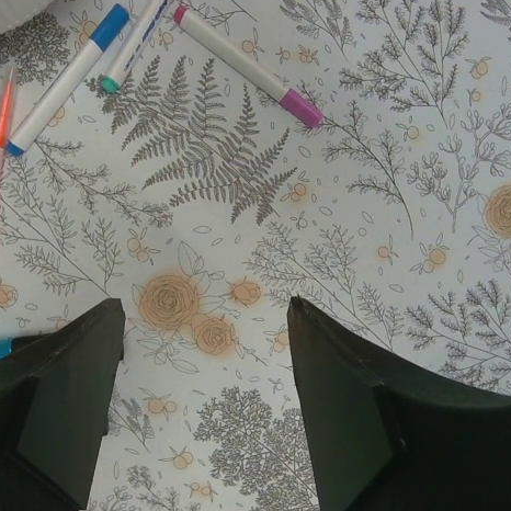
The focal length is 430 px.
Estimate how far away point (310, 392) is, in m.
0.12
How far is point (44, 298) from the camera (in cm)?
30.3
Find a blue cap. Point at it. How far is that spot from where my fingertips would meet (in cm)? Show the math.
Where the fingertips would meet: at (204, 308), depth ≈ 14.9 cm
Blue cap: at (116, 18), depth ≈ 28.3 cm
Ahead = object depth - fingertip depth = 28.3 - 14.9 = 13.4 cm
Right of the fingertips ≈ -6.0 cm
Down from the fingertips ≈ -17.4 cm
Distance = sqrt(ahead^2 + right^2 + down^2) = sqrt(13.4^2 + (-6.0)^2 + (-17.4)^2) = 22.8 cm
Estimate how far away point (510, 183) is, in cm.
31.9
